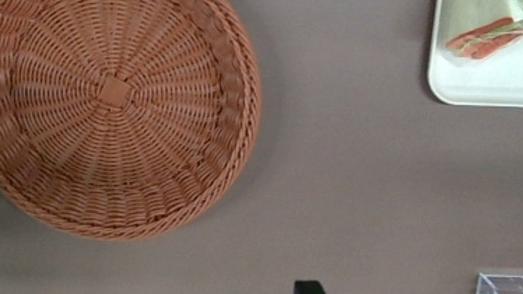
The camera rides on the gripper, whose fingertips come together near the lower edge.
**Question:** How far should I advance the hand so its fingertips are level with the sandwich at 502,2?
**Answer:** 32.9cm

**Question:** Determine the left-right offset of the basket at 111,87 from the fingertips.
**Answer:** left 8.8cm

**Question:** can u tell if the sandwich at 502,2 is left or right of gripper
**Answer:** right

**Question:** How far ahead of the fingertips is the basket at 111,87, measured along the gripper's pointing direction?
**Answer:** 41.1cm

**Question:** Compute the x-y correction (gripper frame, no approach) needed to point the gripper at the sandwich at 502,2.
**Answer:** right 27.2cm and up 9.2cm

